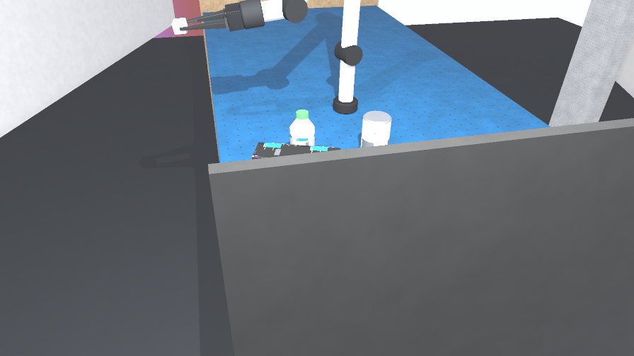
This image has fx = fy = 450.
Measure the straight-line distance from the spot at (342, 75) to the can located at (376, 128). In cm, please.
29.9 centimeters.
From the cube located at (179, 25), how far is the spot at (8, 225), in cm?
196.5 centimeters.
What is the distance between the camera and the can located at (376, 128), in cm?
114.1 centimeters.
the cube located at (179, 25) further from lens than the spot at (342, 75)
No.
